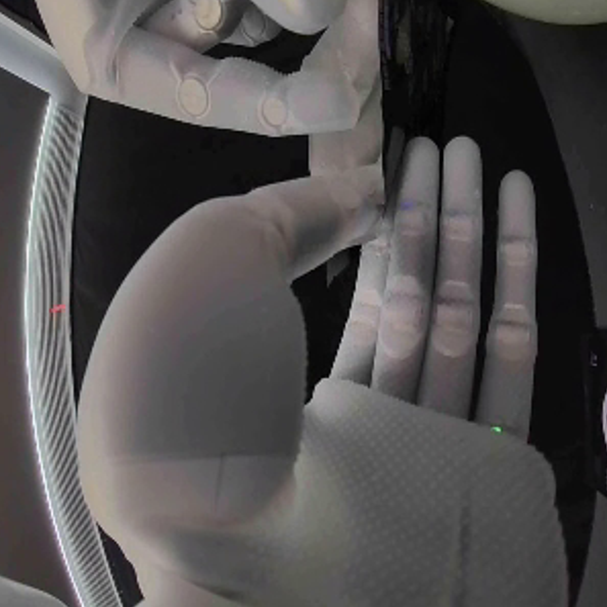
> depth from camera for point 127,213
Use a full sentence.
Point 127,213 appears at a camera distance of 32.2 in.
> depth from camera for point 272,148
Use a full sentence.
Point 272,148 appears at a camera distance of 23.8 in.
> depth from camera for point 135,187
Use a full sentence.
Point 135,187 appears at a camera distance of 31.6 in.
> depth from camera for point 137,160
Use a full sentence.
Point 137,160 appears at a camera distance of 31.6 in.
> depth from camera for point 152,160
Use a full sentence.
Point 152,160 appears at a camera distance of 30.4 in.
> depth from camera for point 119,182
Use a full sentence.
Point 119,182 appears at a camera distance of 33.2 in.
